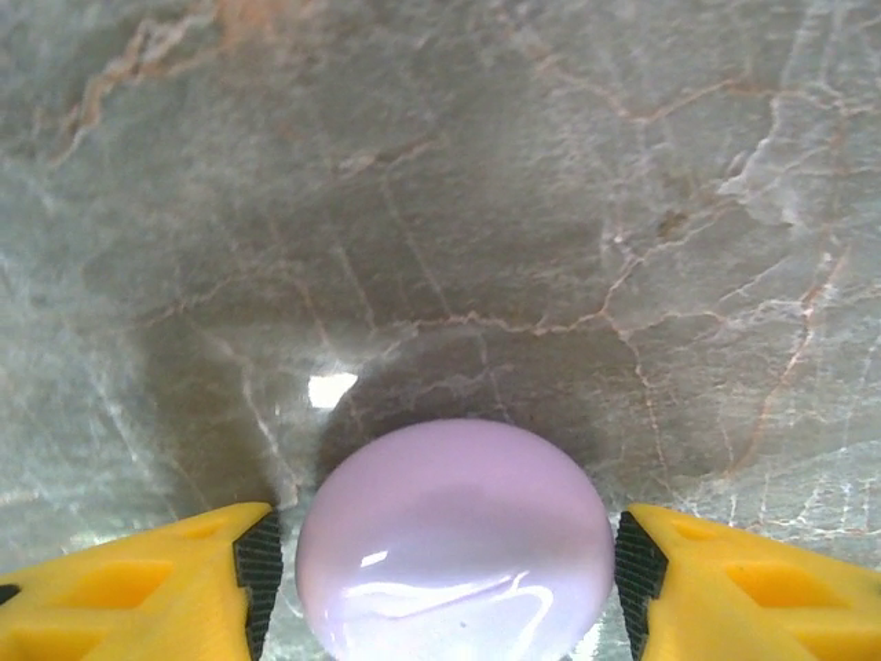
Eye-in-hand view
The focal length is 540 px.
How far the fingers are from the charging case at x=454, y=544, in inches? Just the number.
0.9
